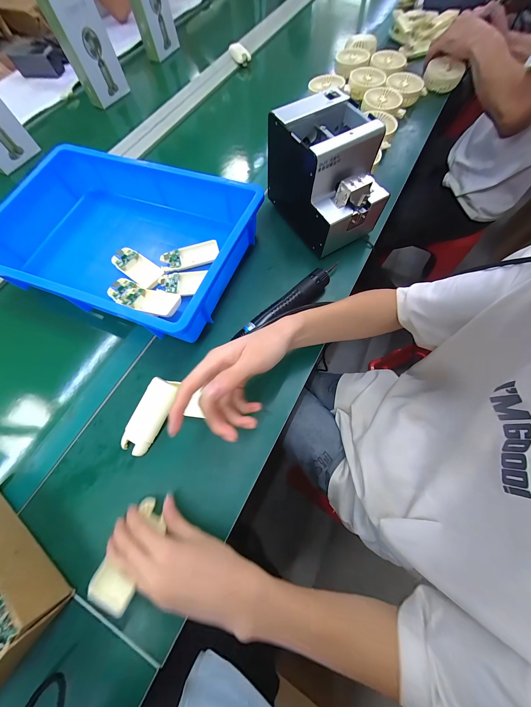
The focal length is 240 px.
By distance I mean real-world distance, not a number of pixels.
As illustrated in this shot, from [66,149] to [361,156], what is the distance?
554 mm

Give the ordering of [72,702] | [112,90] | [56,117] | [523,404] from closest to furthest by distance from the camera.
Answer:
[523,404] < [72,702] < [112,90] < [56,117]

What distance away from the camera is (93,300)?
0.333 meters

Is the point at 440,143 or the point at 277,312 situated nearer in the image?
the point at 277,312

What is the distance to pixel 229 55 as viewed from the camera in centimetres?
77.0

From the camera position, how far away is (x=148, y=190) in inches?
18.83

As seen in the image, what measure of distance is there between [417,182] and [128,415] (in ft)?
3.246

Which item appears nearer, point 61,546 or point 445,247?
point 61,546

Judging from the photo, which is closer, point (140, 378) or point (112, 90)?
point (140, 378)

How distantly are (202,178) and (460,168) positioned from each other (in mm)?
789

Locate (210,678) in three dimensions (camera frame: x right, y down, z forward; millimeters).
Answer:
(-60, 357, 262)

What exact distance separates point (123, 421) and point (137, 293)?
7.97 inches

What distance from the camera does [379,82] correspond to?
23.83 inches

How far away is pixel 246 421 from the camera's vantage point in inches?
9.57

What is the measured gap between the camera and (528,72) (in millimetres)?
449

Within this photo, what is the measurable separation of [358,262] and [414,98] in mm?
506

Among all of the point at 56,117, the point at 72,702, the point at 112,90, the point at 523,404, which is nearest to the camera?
the point at 523,404

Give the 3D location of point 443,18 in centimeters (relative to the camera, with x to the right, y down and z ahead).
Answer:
(52.6, -99.1, 70.6)

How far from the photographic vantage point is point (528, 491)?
0.204 metres

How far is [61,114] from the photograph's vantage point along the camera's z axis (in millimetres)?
768

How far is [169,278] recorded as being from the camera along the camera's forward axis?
405mm

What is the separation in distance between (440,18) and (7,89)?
1416mm

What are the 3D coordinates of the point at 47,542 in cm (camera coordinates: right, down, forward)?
(-26.7, 23.1, 29.2)
